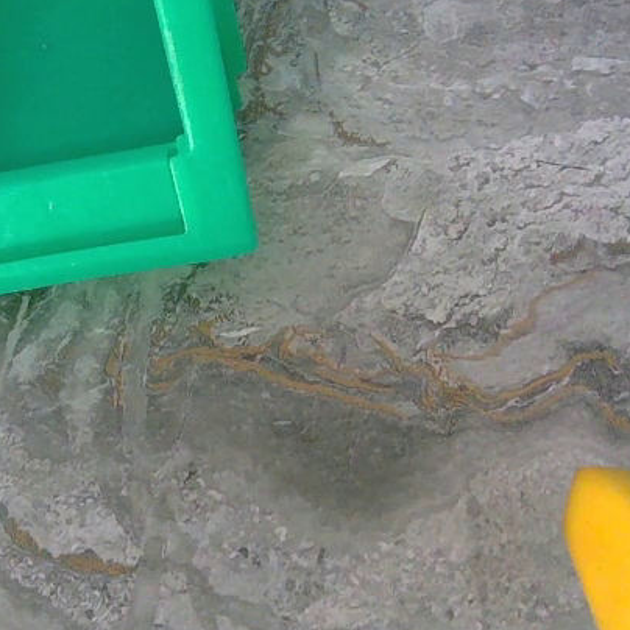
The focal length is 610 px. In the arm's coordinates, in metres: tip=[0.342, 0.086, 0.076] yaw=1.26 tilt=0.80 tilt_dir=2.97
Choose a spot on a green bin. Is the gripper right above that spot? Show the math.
Green bin: pixel (0, 75)
Going straight down, the gripper lands at: (303, 499)
Error right in the image ≈ -0.092 m
Error up in the image ≈ 0.130 m
Image right, in the arm's axes = (cos(yaw), sin(yaw)) = (cos(1.26), sin(1.26)) = (0.306, 0.952)
Image up, in the arm's axes = (-sin(yaw), cos(yaw)) = (-0.952, 0.306)
Move = error right × image right + error up × image up = -0.092 × (0.306, 0.952) + 0.130 × (-0.952, 0.306) = (-0.152, -0.048) m
Target = tip + move = (0.342, 0.086) + (-0.152, -0.048) = (0.190, 0.038) m
Distance to move = √((-0.152)² + (-0.048)²) = 0.159 m
Lined up (within 0.02 m)? 0.159 ≥ 0.02, so no
